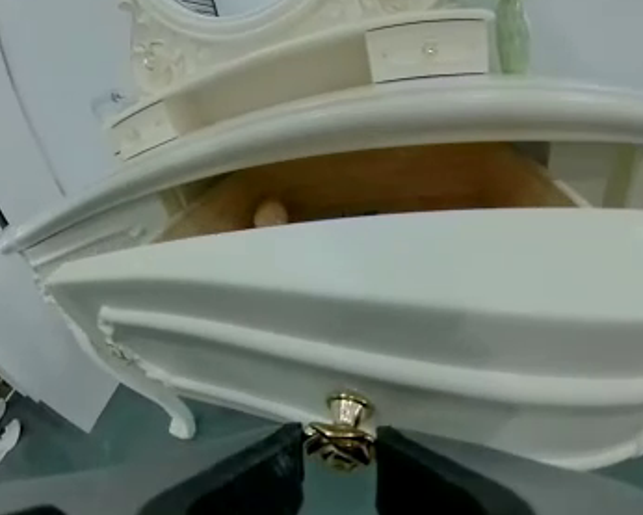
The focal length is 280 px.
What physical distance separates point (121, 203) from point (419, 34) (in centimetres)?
43.1

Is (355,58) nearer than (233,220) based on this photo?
No

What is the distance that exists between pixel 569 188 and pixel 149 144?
0.667 metres

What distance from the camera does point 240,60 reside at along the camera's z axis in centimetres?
41.0

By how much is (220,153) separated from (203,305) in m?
0.131

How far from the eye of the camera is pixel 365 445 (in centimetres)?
8.9

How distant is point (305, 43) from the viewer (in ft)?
1.230

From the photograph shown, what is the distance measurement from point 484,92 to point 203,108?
58.1cm

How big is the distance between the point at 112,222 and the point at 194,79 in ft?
1.034

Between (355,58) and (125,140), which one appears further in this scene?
(125,140)

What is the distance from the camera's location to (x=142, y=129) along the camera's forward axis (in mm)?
503

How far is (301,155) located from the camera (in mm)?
179

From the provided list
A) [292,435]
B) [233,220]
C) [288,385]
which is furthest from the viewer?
[233,220]

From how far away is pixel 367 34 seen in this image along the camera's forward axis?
0.352 metres

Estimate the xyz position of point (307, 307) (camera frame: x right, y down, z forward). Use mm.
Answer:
(-5, 17, 95)

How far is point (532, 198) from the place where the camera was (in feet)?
0.584

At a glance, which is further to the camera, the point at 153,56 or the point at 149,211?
the point at 153,56

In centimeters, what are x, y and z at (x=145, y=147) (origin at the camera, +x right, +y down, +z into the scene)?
(-36.8, -23.6, 52.6)

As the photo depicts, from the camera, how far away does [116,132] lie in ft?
1.695

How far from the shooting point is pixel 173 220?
0.858ft

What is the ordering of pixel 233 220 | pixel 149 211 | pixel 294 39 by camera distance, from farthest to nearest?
pixel 294 39, pixel 233 220, pixel 149 211

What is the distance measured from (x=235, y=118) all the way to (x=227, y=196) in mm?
328

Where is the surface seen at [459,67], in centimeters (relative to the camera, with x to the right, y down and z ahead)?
(19.2, -27.6, 33.8)
